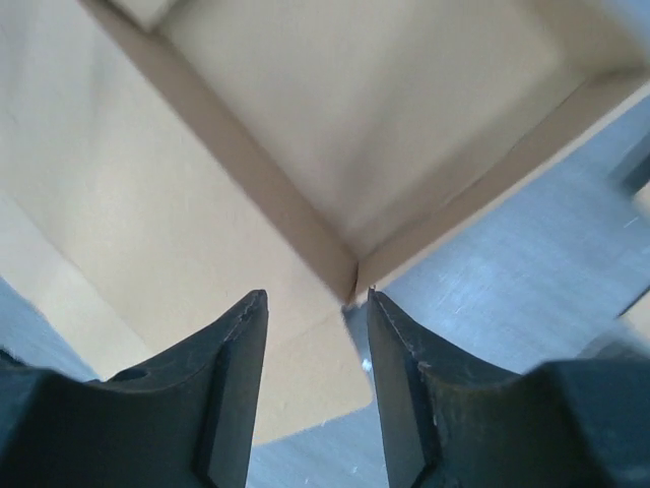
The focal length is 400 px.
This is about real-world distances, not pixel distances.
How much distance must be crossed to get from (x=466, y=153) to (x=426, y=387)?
226mm

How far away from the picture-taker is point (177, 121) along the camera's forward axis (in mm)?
230

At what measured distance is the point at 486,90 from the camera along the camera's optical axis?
250 millimetres

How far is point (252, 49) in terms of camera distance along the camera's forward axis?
0.268m

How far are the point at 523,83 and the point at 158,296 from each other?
28.5cm

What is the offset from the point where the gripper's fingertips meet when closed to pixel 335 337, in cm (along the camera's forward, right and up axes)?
(9.4, 1.2, -3.6)

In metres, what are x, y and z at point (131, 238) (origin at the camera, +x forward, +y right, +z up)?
(0.281, -0.133, 0.007)

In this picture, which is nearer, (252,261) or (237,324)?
(237,324)

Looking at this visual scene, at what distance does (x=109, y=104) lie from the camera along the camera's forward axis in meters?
0.241

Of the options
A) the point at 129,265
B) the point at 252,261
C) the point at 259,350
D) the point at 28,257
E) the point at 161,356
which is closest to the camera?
the point at 161,356

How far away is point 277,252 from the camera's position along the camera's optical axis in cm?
23.8

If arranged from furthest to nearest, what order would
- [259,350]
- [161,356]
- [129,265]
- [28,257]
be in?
1. [28,257]
2. [129,265]
3. [259,350]
4. [161,356]

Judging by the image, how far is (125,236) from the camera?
0.282 m

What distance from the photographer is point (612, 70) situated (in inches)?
8.54

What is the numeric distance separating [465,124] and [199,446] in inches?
9.76

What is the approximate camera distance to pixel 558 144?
0.656 ft

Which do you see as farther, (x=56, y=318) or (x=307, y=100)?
(x=56, y=318)

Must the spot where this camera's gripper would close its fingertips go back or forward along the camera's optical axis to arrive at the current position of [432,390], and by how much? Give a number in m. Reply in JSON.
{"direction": "back", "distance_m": 0.086}

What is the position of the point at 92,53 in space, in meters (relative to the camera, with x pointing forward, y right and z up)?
(0.231, -0.133, 0.114)

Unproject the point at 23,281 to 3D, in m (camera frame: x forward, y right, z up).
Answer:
(0.342, -0.256, -0.028)

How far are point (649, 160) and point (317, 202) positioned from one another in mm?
210

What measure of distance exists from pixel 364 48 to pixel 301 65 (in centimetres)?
4.3

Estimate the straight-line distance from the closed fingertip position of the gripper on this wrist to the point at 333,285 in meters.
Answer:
0.094

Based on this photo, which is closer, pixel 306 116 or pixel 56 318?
pixel 306 116

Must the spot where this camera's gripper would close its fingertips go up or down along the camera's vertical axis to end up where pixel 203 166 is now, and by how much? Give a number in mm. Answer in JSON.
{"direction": "up", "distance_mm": 66}

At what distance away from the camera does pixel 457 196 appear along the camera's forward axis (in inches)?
10.50

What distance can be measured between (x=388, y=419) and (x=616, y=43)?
225mm
